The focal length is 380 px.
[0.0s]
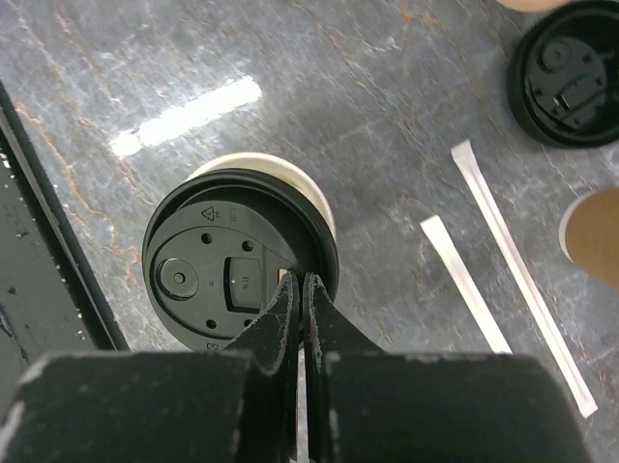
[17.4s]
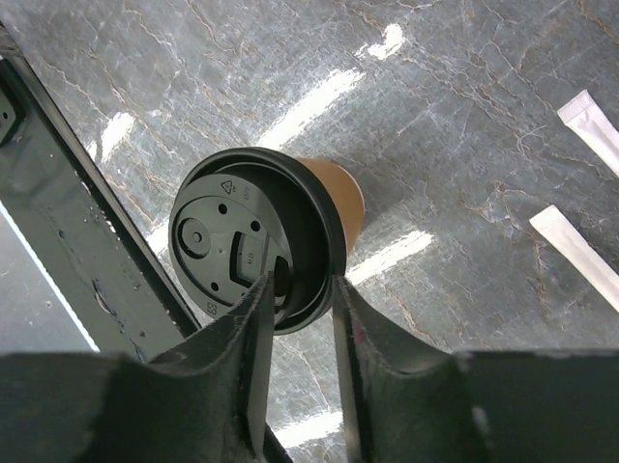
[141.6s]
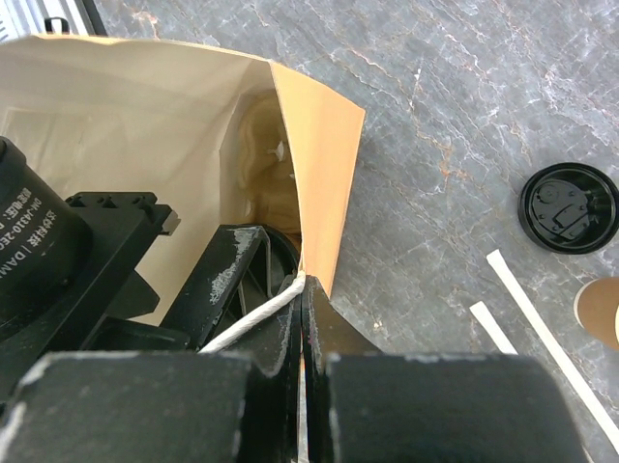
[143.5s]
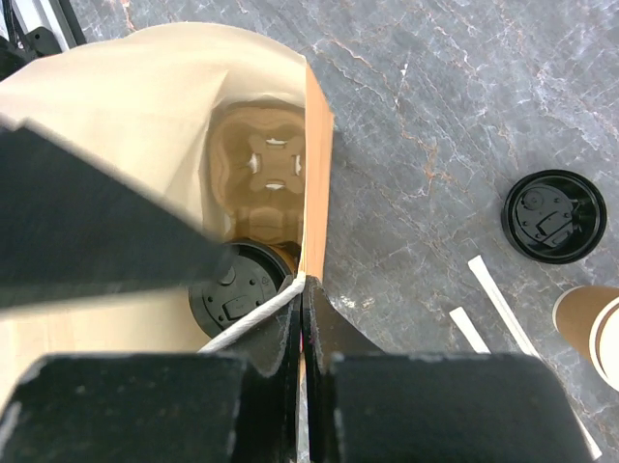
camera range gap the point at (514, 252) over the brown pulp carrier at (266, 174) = 7.7 cm
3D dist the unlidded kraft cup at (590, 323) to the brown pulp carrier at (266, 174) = 29.2 cm
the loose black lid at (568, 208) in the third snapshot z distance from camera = 37.6 cm
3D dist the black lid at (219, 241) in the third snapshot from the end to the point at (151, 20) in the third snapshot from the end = 20.3 cm
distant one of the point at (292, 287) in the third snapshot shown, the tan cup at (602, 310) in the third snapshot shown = The tan cup at (602, 310) in the third snapshot shown
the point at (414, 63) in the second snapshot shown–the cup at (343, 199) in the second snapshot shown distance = 8.9 cm
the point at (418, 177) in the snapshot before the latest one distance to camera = 41.6 cm
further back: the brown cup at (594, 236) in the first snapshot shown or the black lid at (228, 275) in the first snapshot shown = The brown cup
